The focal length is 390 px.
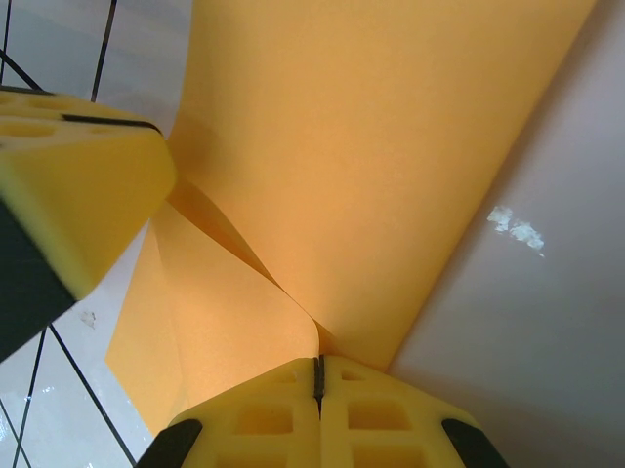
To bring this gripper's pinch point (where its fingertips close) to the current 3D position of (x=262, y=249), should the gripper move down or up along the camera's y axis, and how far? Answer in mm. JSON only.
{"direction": "up", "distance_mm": 31}

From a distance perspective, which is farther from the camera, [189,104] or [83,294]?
[189,104]

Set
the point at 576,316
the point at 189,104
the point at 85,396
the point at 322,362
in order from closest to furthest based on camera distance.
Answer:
1. the point at 576,316
2. the point at 322,362
3. the point at 189,104
4. the point at 85,396

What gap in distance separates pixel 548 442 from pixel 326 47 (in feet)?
0.301

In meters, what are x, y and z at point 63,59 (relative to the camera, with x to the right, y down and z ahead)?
(-0.107, -0.077, 0.165)

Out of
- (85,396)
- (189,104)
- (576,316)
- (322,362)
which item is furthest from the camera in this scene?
(85,396)

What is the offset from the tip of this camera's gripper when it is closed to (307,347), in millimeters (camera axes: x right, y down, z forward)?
(-3, -6, 5)

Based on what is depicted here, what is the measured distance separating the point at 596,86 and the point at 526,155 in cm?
1.4

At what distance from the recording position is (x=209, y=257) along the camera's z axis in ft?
0.387

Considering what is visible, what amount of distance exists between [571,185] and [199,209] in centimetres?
9.5

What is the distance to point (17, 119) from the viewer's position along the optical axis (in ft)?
0.275

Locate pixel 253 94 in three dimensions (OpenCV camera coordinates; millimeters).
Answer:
(-16, -39, 103)

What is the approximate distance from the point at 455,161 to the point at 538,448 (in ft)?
0.180

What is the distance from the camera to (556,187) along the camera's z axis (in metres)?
0.065

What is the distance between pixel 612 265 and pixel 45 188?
0.100 m

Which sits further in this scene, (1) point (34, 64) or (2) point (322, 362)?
(1) point (34, 64)

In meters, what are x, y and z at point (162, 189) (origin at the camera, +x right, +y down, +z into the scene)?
(-0.038, -0.012, 0.098)

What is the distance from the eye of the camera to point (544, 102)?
0.213 feet

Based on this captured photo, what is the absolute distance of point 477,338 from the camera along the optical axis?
0.243 ft

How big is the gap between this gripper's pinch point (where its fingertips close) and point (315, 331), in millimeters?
11

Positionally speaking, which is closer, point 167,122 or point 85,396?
point 167,122

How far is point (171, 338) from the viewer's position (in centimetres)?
13.3

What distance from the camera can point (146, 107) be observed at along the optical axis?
0.131 metres

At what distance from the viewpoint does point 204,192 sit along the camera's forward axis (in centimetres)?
11.7

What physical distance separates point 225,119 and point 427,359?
0.269 feet

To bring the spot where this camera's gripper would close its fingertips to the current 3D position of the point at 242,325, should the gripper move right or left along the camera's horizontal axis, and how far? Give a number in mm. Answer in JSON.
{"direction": "left", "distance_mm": 22}

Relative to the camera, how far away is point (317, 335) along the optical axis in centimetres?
9.6
